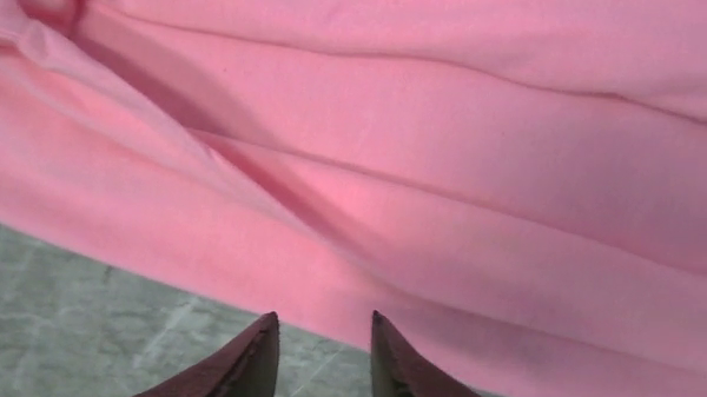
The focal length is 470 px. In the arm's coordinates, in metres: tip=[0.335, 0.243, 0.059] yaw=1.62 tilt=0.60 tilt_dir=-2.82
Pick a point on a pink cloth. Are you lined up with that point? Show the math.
Pink cloth: pixel (473, 164)
Where the gripper would land, going straight down: (346, 282)
Gap right in the picture ~ 0.046 m
Gap up in the picture ~ 0.048 m
Picture right, in the arm's axes = (cos(yaw), sin(yaw)) = (cos(1.62), sin(1.62)) = (-0.049, 0.999)
Picture up, in the arm's axes = (-sin(yaw), cos(yaw)) = (-0.999, -0.049)
Move = gap right * picture right + gap up * picture up = 0.046 * (-0.049, 0.999) + 0.048 * (-0.999, -0.049) = (-0.050, 0.044) m
Goal = tip + move = (0.335, 0.243) + (-0.050, 0.044) = (0.285, 0.287) m
Length of the move = sqrt((-0.050)**2 + 0.044**2) = 0.067 m
Lined up (within 0.02 m)? 0.067 >= 0.02, so no
